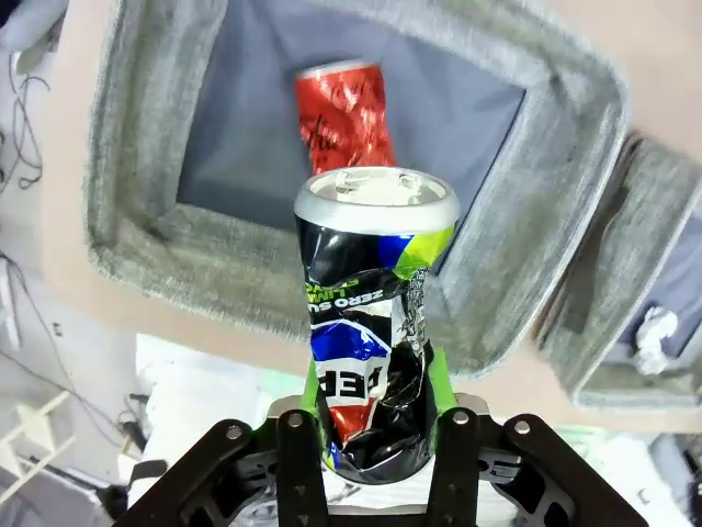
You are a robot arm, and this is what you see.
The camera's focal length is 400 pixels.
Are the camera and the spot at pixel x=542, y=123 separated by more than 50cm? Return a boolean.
False
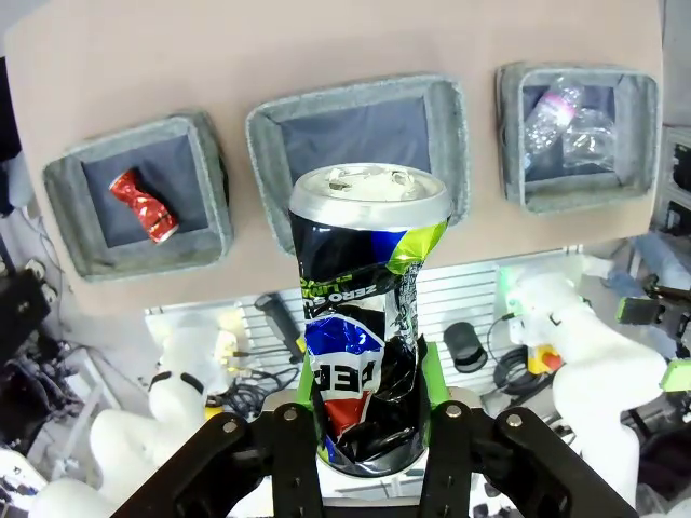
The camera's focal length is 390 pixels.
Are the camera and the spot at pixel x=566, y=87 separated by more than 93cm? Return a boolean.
False
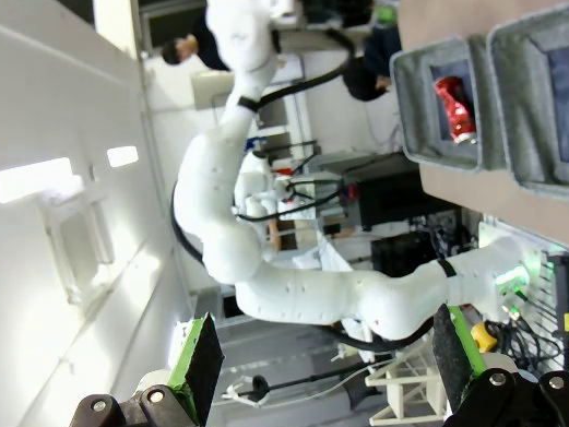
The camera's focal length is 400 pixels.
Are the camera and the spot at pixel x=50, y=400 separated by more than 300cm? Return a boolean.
False
